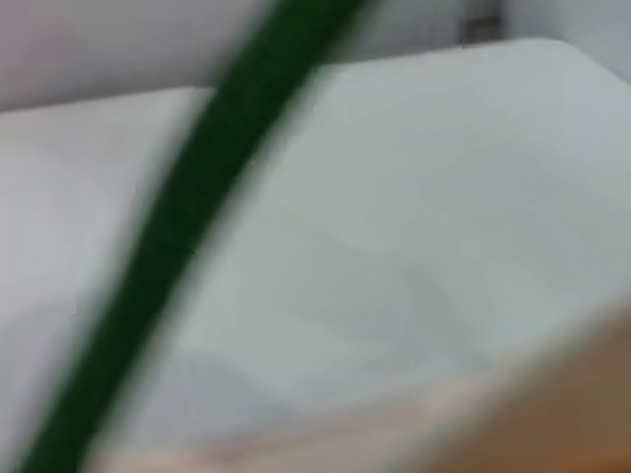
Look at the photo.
- how far away is the spot at pixel (429, 312) from the camera in this shot
(Unit: centimetres) Number only.
= 47
- So how far away from us is the spot at pixel (0, 15) in this picture in centimetres? Number only.
= 67
- So how far away from us is the spot at pixel (405, 262) in this picture in centimetres? Number only.
= 51
- Compute the depth of the spot at pixel (238, 371) in camera coordinates. (Unit: centimetres) Number only.
= 44
- Length of the straight line joining the spot at pixel (429, 312) and the spot at pixel (214, 279) in centimetres? Number only.
= 10
